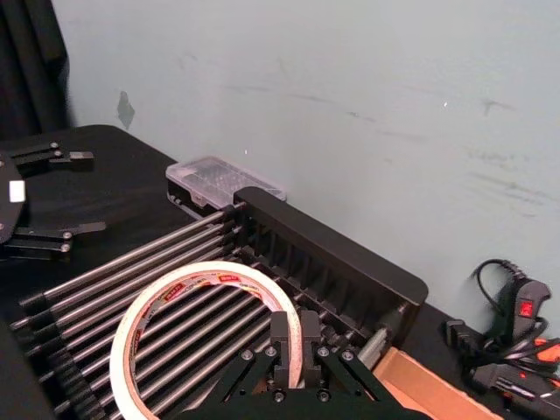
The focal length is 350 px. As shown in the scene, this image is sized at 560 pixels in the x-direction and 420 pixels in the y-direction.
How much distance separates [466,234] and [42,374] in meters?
0.379

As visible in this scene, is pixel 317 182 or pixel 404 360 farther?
pixel 317 182

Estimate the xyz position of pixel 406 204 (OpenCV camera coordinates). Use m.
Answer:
(0.130, -0.011, 0.360)

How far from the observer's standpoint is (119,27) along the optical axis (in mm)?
609

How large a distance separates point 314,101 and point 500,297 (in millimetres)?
278

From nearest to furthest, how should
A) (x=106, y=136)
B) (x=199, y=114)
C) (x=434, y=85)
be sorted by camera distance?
1. (x=434, y=85)
2. (x=199, y=114)
3. (x=106, y=136)

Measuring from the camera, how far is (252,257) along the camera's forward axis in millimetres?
396

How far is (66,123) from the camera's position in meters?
0.927

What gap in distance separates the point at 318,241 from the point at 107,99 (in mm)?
647

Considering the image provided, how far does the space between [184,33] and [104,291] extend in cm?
38.9

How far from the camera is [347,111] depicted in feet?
1.204

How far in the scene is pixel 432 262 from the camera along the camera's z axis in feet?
1.195

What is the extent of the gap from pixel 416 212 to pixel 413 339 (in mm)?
129

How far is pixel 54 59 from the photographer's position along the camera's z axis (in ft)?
2.605

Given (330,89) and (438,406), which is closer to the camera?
(438,406)

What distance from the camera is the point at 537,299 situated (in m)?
0.285

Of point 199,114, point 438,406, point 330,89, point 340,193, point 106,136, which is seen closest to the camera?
point 438,406

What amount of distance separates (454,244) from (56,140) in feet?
2.303

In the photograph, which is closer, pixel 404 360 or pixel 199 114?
pixel 404 360

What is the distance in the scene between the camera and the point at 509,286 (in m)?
0.317

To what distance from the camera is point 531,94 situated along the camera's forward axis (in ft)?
0.843

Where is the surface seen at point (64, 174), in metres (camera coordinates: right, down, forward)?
(-0.349, -0.065, 0.548)

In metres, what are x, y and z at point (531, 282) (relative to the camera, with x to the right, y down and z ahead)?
(0.211, 0.057, 0.289)
